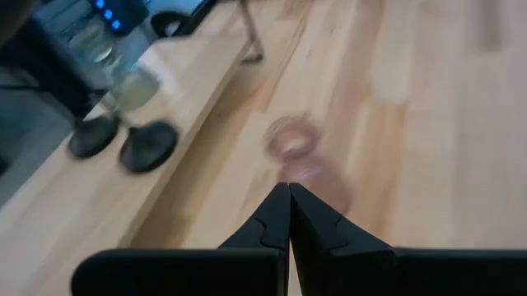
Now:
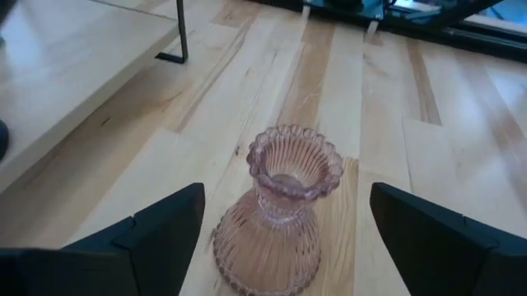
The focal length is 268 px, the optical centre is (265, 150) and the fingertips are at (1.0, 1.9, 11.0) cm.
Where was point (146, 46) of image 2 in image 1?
[231, 60]
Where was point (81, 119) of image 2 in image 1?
[207, 115]
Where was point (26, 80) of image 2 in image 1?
[177, 99]
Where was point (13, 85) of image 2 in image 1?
[172, 105]
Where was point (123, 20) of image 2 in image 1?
[213, 47]
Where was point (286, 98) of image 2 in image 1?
[343, 65]
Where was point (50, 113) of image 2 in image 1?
[193, 111]
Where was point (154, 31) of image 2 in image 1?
[234, 48]
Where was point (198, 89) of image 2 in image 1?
[274, 77]
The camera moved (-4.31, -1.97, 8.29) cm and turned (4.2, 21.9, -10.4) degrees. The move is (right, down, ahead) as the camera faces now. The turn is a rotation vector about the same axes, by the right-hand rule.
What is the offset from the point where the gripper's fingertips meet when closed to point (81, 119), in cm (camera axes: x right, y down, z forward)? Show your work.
Match in image 1: (207, 115)
Lens distortion: small, but there's too little parallax to triangulate reliably
Depth ≈ 18.3 cm
Right of the camera = (x - centre x) · depth / focal length = (81 - 265) · 18.3 / 268 = -12.6 cm
Down from the camera = (y - centre y) · depth / focal length = (119 - 150) · 18.3 / 268 = -2.1 cm
From the fingertips = (right, down, depth) - fingertips = (-12.6, -2.1, 18.3) - (1.0, 1.9, 11.0) = (-13.6, -4.0, 7.3) cm
Is that point where the fingertips would close? no
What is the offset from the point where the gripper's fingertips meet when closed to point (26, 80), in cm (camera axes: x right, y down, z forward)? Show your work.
Match in image 1: (177, 99)
Lens distortion: small, but there's too little parallax to triangulate reliably
Depth ≈ 18.9 cm
Right of the camera ≈ -17.1 cm
Down from the camera ≈ -5.0 cm
From the fingertips = (right, down, depth) - fingertips = (-17.1, -5.0, 18.9) - (1.0, 1.9, 11.0) = (-18.1, -6.9, 7.9) cm
Is that point where the fingertips would close? no
